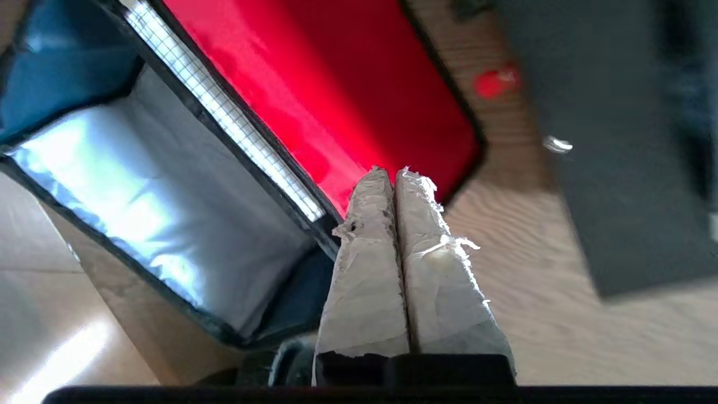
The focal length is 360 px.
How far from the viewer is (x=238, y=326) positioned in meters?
0.364

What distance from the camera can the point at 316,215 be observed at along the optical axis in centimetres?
26.2

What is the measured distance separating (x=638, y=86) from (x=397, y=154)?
0.515 ft

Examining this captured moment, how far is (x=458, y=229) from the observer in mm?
415

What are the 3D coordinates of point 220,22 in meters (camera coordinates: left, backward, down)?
(0.089, -0.225, -0.114)

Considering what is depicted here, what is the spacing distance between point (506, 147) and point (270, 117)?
0.771 feet

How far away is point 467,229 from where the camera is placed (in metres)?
0.413

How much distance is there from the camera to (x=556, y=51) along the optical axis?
191mm

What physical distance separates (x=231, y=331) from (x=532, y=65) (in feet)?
1.131

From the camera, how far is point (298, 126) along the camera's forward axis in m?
0.247

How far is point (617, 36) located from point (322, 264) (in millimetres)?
292

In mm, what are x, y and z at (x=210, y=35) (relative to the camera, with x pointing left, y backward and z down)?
(94, -223, -105)

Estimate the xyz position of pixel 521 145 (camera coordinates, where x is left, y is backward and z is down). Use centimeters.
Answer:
(-15.7, -35.1, -5.7)

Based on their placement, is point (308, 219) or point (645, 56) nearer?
point (645, 56)

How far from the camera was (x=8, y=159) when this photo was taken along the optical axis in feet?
0.966

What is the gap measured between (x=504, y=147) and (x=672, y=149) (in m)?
0.164

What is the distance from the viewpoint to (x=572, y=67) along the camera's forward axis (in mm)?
193

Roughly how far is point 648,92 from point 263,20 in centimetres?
23.1

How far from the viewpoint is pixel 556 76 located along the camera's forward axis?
0.645 feet
